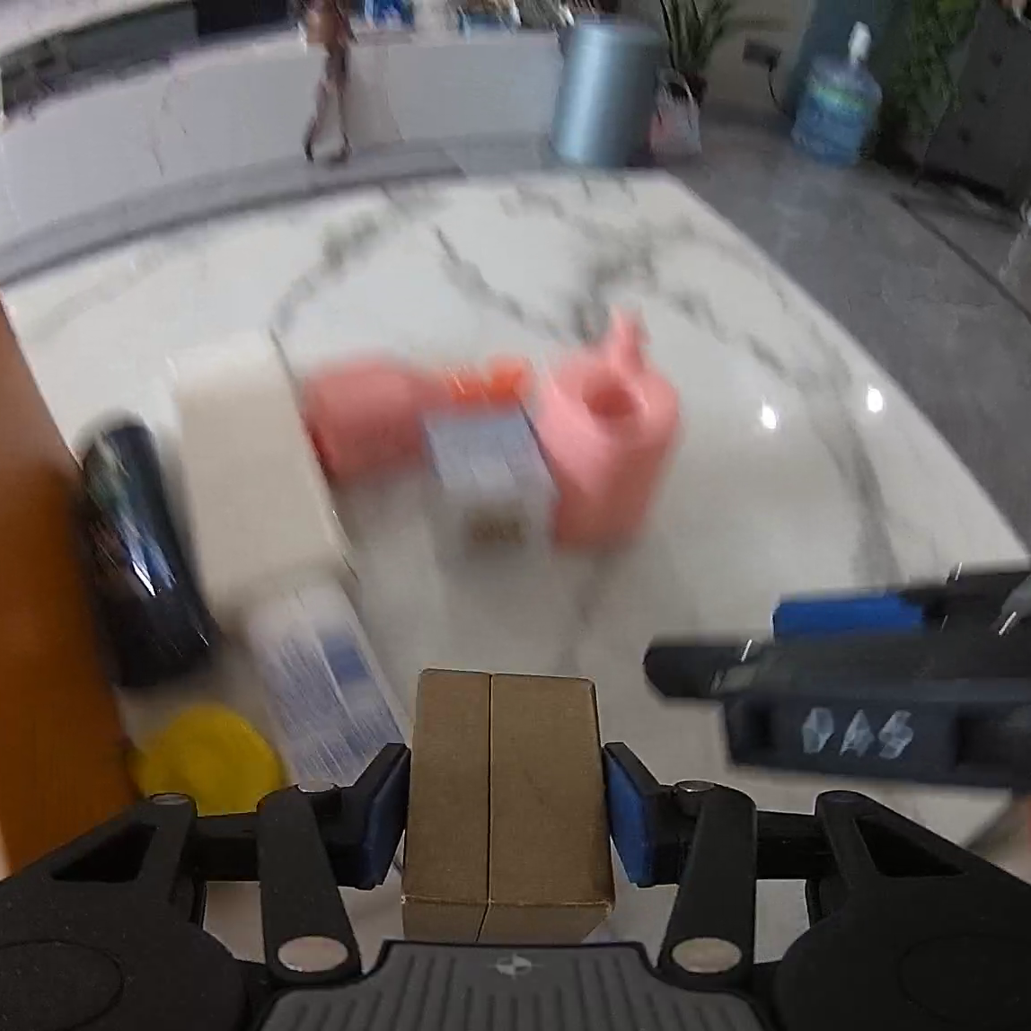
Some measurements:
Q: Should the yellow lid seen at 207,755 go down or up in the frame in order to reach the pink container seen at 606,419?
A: up
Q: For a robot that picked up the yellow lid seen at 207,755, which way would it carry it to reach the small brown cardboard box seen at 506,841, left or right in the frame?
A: right
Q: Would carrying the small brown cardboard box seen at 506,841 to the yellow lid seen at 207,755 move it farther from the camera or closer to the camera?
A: farther
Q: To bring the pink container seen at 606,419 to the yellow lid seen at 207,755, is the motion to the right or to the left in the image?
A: left
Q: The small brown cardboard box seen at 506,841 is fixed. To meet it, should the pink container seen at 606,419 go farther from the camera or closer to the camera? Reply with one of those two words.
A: closer
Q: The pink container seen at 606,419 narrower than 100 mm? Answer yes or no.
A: yes
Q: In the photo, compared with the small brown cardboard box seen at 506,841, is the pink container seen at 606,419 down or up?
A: up
